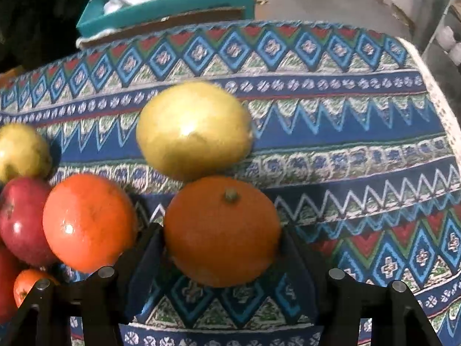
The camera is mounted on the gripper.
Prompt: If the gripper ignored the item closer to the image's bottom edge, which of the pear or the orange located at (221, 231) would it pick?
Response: the pear

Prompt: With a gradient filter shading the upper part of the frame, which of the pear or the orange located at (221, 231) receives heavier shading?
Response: the pear

